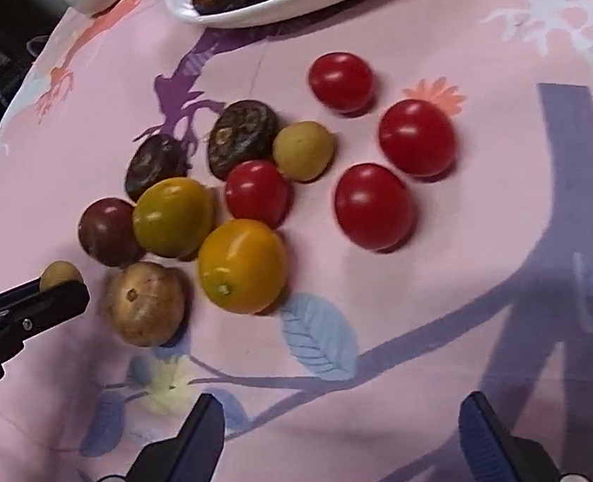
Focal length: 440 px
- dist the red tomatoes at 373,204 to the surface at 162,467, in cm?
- Close to 11.0 cm.
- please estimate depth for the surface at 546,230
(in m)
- The depth is 0.140 m.
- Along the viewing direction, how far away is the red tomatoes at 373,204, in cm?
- It's about 15.3 cm away.
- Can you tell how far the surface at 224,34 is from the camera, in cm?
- Depth: 28.9 cm.
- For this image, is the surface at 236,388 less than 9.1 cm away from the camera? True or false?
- false
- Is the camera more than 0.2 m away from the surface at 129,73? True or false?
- true
